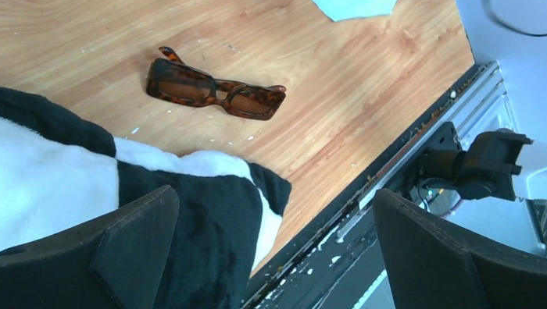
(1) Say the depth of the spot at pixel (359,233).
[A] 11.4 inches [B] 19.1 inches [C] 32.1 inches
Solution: [B] 19.1 inches
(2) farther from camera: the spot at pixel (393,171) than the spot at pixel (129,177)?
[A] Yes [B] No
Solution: [A] Yes
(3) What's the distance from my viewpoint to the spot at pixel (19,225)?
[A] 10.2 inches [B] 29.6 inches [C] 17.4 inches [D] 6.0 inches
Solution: [D] 6.0 inches
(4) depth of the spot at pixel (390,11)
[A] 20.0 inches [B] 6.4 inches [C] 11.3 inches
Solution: [A] 20.0 inches
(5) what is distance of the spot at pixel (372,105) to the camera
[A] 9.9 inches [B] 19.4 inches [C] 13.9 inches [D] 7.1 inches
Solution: [B] 19.4 inches
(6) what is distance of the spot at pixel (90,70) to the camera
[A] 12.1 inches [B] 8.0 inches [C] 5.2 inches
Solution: [A] 12.1 inches
